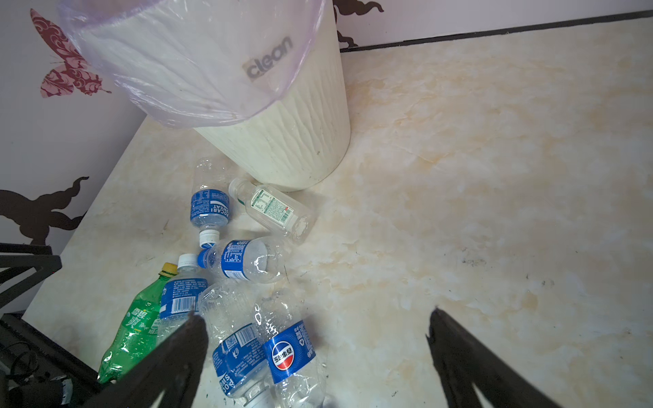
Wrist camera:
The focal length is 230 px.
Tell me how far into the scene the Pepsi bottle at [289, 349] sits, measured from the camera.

26.4 centimeters

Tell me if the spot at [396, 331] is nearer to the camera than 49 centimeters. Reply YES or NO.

YES

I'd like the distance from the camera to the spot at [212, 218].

39.1 centimeters

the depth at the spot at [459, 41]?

44.7 centimeters

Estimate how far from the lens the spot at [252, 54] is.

19.5 centimeters

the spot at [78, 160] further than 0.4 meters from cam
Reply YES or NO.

YES

